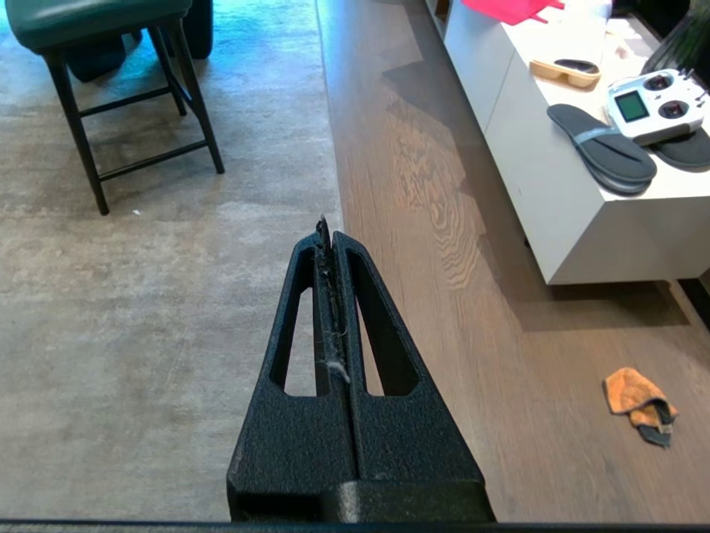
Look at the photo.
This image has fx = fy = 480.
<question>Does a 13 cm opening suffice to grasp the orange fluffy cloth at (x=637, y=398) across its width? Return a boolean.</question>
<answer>true</answer>
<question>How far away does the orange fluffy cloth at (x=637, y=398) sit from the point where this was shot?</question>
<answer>108.8 cm</answer>
